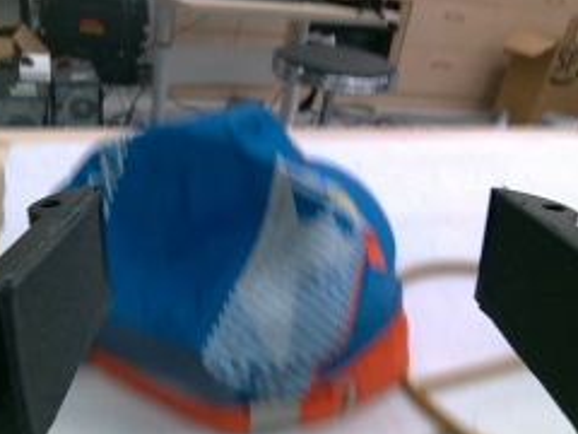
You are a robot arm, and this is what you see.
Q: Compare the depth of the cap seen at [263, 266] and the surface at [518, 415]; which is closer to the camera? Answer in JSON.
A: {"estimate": "cap seen at [263, 266]"}
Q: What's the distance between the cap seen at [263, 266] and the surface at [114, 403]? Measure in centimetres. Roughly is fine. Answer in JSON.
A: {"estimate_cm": 9}
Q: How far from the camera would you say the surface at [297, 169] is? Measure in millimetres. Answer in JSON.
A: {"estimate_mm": 204}
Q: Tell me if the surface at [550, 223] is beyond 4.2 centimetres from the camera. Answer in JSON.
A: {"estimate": true}
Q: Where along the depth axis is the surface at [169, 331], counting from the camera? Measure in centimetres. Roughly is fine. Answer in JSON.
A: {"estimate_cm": 19}
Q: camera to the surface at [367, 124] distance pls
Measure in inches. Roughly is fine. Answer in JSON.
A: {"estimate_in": 108}
